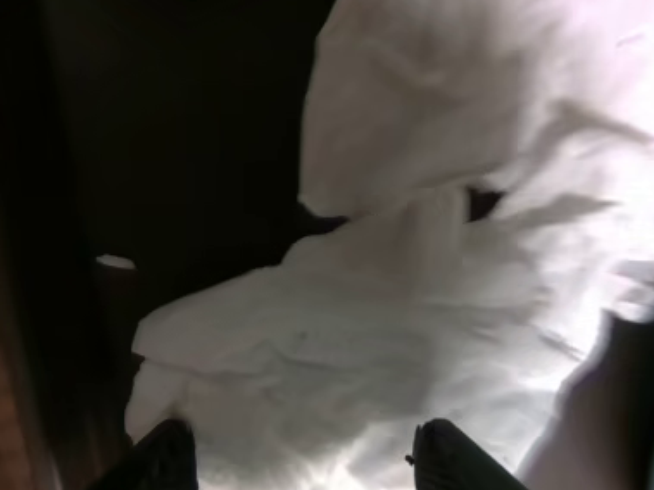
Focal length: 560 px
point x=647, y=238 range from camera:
9cm
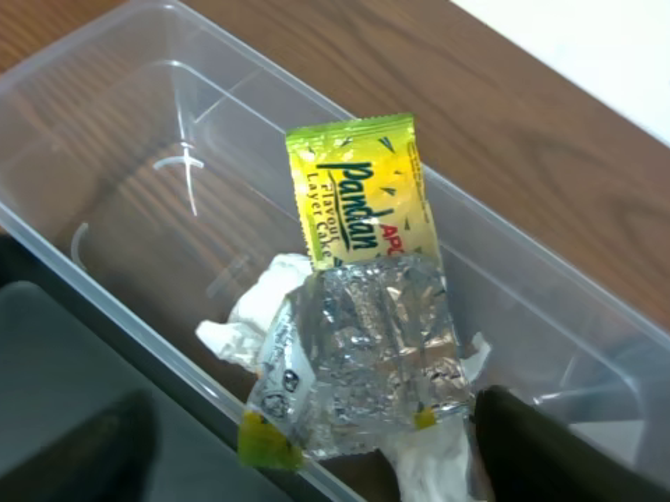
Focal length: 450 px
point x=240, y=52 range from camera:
21cm
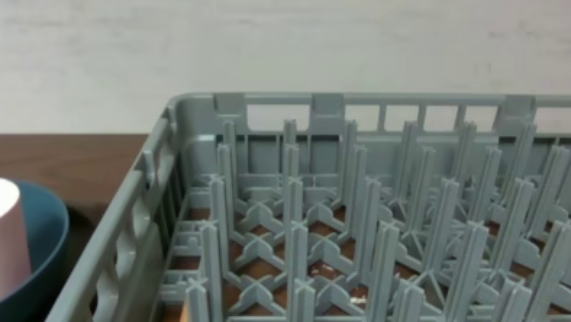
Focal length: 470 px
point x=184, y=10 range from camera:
55cm
